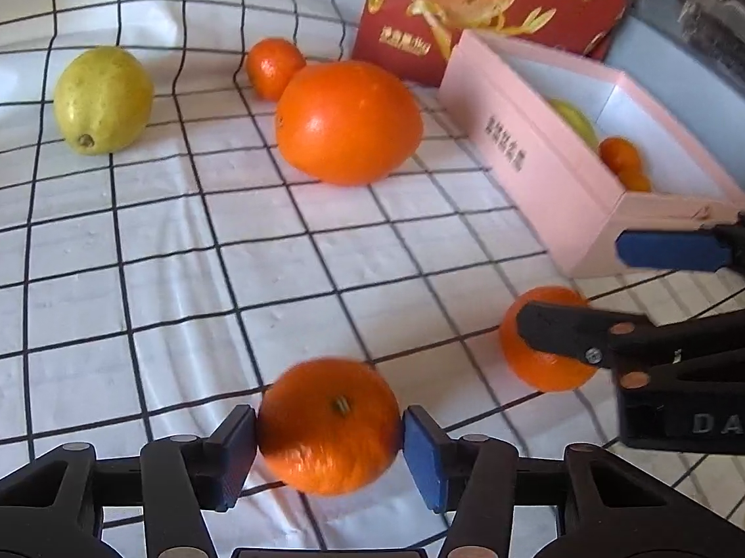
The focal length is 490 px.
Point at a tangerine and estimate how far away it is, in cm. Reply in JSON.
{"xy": [327, 420], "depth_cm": 13.0}
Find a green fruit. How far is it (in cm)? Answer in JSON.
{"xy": [104, 94], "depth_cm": 22.5}
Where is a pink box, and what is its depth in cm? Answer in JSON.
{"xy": [498, 82], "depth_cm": 29.6}
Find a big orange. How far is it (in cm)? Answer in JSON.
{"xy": [550, 373], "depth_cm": 19.2}
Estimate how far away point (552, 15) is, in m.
0.329
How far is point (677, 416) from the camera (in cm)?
9.2
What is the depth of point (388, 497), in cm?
17.0
